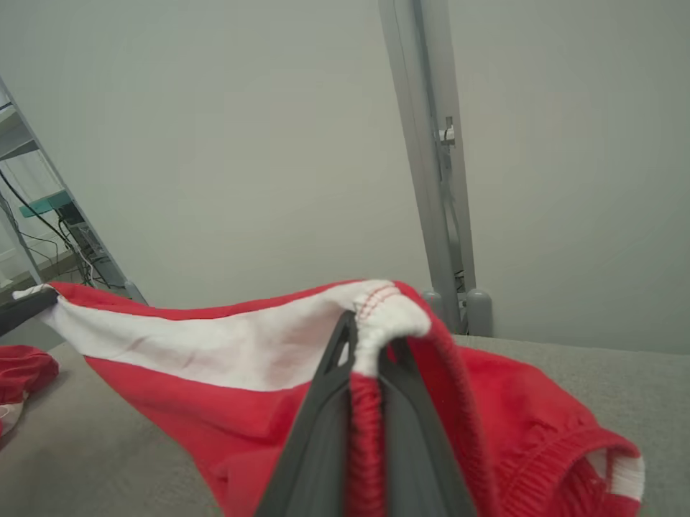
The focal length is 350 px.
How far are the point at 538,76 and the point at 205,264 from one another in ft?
2.44

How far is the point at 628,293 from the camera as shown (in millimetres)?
433

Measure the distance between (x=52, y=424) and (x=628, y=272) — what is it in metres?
0.66

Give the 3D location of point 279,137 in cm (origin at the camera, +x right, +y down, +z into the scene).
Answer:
(-10.1, -18.9, 57.6)

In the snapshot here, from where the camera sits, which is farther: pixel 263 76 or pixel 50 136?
pixel 50 136

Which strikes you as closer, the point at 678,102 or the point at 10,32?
the point at 678,102

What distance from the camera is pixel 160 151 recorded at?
28.56 inches

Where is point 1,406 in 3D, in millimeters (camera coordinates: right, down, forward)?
(-335, 144, 337)

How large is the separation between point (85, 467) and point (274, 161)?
474 mm

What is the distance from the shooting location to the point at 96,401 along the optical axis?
0.34 meters

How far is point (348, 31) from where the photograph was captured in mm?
453

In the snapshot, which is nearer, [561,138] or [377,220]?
[561,138]

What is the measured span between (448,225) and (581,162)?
180mm

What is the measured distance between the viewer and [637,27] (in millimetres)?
323

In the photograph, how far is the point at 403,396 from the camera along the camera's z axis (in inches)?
2.64

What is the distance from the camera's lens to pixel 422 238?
0.54 meters

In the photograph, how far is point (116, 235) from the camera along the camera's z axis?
3.218 ft
